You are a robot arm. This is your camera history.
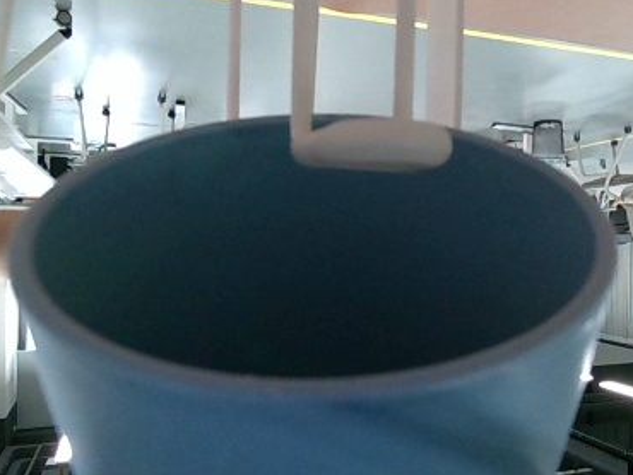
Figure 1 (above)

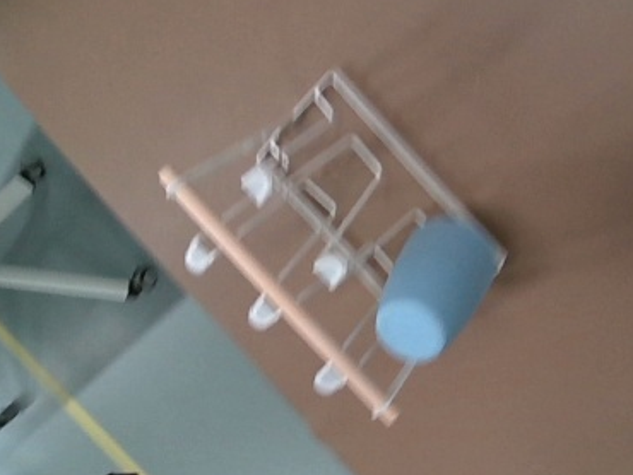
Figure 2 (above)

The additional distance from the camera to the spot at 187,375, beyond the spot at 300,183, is 1.59m.
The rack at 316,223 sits 0.63m from the camera.
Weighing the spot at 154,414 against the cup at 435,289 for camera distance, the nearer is the cup at 435,289.
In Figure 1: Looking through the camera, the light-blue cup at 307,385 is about 0.07m away.
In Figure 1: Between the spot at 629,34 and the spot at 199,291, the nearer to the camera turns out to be the spot at 199,291.
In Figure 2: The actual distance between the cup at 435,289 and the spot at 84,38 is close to 0.45m.
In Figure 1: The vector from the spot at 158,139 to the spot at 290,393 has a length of 0.06m.
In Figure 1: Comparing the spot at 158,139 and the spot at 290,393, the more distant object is the spot at 158,139.
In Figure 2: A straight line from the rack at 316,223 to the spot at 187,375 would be 1.70m long.
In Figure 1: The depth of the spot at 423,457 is 0.07m.
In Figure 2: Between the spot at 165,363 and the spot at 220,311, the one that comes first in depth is the spot at 220,311.
